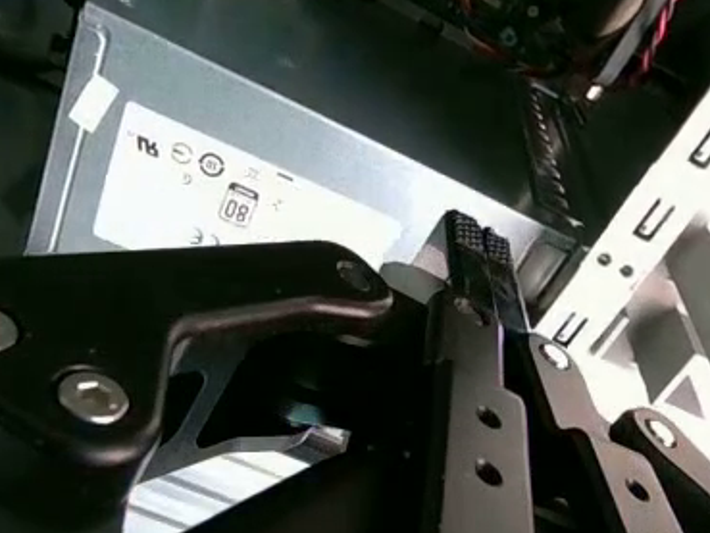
please estimate depth for the surface at (108, 208)
(Unit: cm) Reply in plain English.
It's 21.9 centimeters away.

please estimate depth for the surface at (68, 77)
(Unit: cm) Reply in plain English.
It's 20.2 centimeters away.

please estimate depth for the surface at (508, 412)
(Unit: cm) Reply in plain English.
It's 9.8 centimeters away.

please estimate depth for the surface at (83, 137)
(Unit: cm) Reply in plain English.
It's 21.0 centimeters away.

